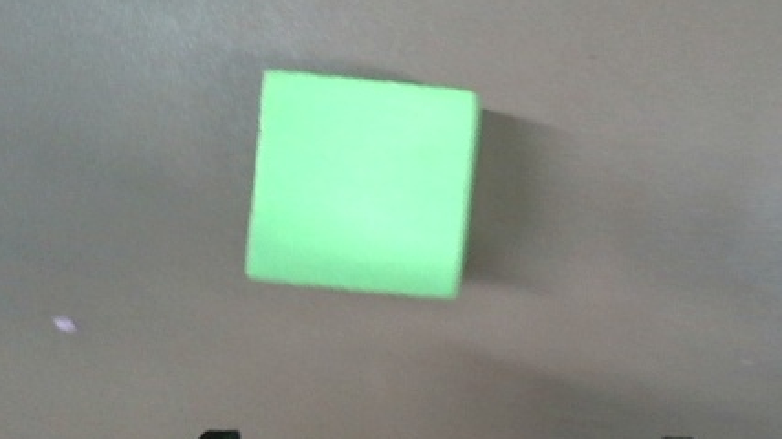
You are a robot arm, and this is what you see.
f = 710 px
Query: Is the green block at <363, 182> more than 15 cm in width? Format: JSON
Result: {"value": false}
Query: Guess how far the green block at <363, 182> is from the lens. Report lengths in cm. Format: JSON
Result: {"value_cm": 19.8}
